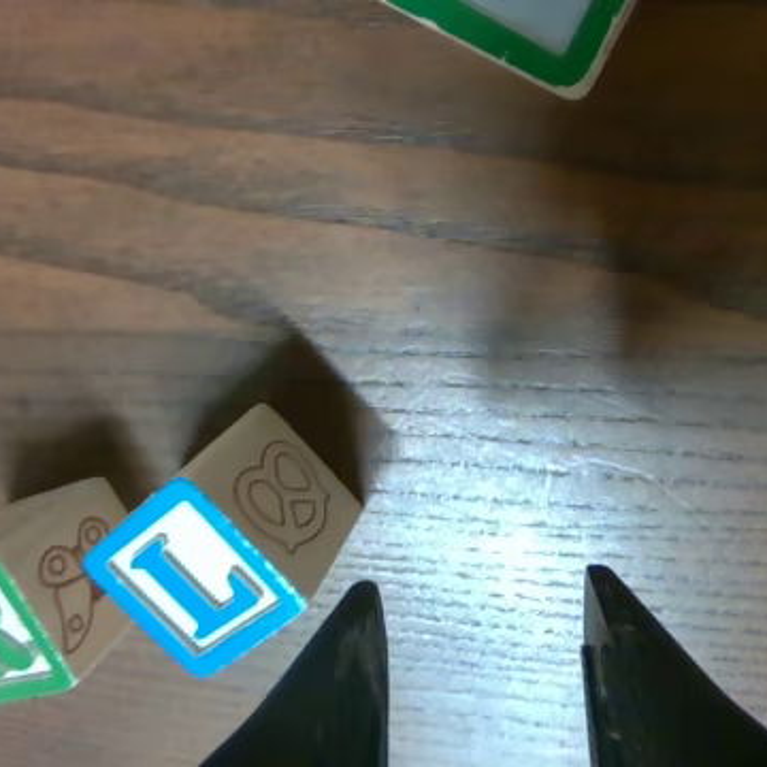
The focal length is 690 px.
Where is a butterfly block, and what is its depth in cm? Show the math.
Pixel: (211, 565)
Opposite edges: (145, 629), (324, 465)
Size in the image = sqrt((324 - 145)^2 + (629 - 465)^2) = 243 px
True size ≈ 4.2 cm
Distance from the camera = focal length * true size / size in the image = 690 * 4.2 / 243 = 11.9 cm
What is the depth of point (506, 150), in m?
0.111
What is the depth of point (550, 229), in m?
0.114
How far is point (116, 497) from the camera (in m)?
0.149
